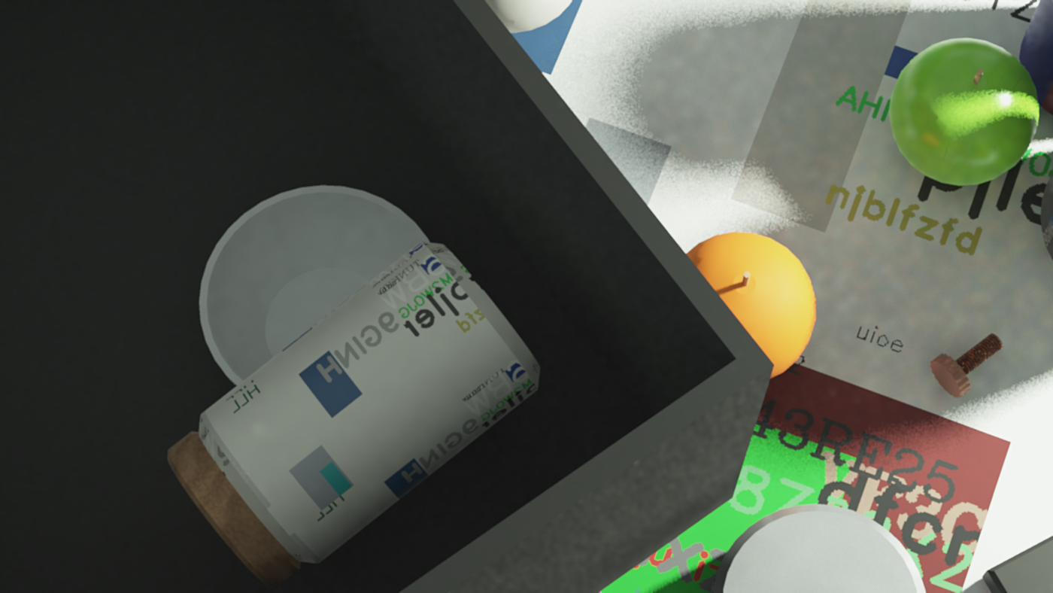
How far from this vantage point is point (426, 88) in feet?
3.21

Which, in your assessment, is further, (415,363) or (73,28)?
(73,28)

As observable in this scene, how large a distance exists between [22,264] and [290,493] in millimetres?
206

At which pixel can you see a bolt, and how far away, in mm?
(963, 365), 977 mm

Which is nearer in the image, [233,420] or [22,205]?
[233,420]

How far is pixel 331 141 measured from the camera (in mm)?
1023

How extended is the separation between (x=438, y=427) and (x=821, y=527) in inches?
6.48

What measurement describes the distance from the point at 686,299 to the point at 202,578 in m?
0.26

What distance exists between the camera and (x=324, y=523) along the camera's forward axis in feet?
2.87

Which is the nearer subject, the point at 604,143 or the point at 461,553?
the point at 461,553

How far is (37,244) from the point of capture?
1.00 m

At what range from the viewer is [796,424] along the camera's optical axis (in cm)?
98.1

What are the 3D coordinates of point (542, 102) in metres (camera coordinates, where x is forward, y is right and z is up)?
(0.845, 0.006, 0.070)

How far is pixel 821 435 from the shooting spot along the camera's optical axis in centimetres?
98.0

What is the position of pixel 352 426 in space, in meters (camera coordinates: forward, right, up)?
(0.867, -0.064, -0.048)

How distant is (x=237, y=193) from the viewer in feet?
3.33

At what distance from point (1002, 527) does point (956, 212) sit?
0.461 ft

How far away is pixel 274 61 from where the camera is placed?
103.6cm
